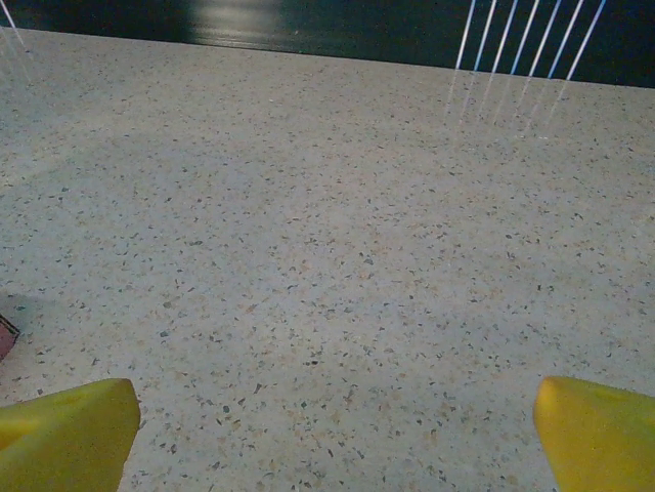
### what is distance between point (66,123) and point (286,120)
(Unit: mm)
177mm

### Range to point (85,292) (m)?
0.209m

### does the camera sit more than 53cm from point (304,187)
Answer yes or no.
no

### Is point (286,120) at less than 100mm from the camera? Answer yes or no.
no

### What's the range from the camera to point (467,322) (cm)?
20.3cm

